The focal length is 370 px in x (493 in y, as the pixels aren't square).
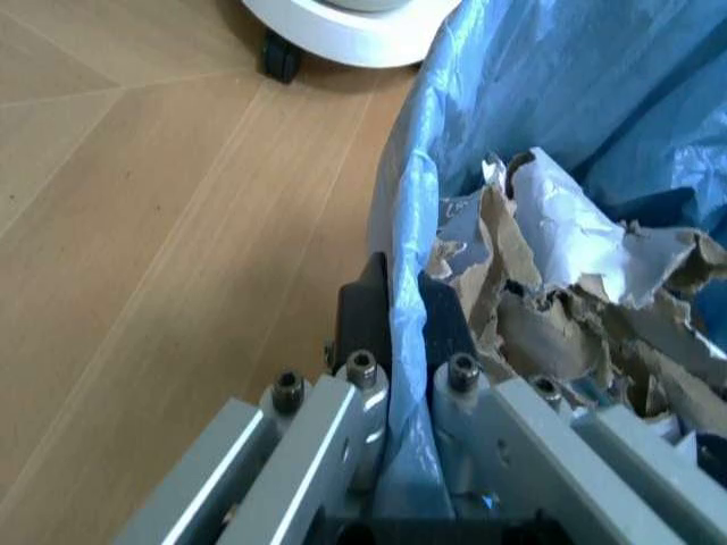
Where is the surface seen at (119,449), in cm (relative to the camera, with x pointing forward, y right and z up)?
(34.2, -22.6, -12.5)

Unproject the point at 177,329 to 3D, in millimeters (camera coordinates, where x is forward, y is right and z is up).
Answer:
(390, -195, -46)

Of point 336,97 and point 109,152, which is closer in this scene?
point 109,152

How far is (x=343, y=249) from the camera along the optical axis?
468mm

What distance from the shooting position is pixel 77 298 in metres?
0.380

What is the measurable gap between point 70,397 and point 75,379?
0.043 ft

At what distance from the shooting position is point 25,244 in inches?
15.21

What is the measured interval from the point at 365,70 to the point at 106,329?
44.6 cm

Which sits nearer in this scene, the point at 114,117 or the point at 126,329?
the point at 126,329

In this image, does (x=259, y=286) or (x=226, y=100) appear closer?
(x=259, y=286)

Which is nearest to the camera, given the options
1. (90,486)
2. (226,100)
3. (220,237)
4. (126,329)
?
(90,486)

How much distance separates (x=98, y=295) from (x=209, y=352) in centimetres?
12.5

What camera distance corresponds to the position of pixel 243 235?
0.444 meters

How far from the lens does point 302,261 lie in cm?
45.0

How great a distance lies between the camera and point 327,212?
481mm

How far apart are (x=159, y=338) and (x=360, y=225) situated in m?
0.254

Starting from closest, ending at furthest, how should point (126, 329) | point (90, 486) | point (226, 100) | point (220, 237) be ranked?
point (90, 486) < point (126, 329) < point (220, 237) < point (226, 100)

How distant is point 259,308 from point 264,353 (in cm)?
4.1

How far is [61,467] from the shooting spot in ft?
1.076

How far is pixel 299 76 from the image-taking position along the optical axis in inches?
21.75

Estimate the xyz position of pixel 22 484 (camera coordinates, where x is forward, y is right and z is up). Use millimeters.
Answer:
(318, -295, -139)

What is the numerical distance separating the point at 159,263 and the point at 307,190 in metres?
0.188

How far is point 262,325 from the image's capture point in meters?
0.413
